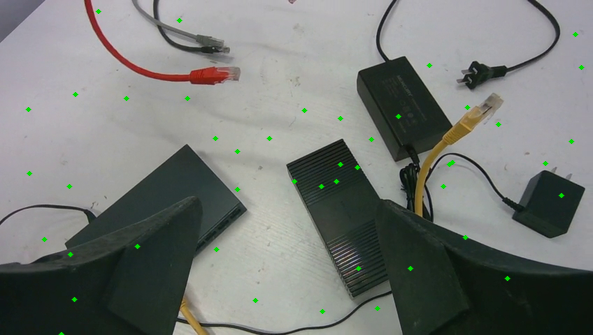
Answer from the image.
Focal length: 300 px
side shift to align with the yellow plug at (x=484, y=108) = right 0.115 m
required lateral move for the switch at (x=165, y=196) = left
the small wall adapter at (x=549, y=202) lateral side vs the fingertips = right
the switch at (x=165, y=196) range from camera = 0.313 m
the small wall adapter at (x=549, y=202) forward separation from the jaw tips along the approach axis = 0.063 m
